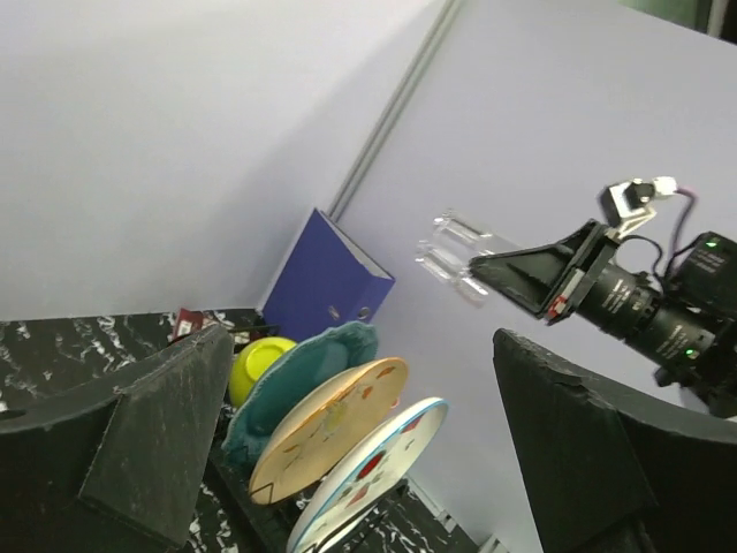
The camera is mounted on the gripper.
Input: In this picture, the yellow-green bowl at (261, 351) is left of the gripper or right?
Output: left
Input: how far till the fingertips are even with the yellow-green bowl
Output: about 198 millimetres
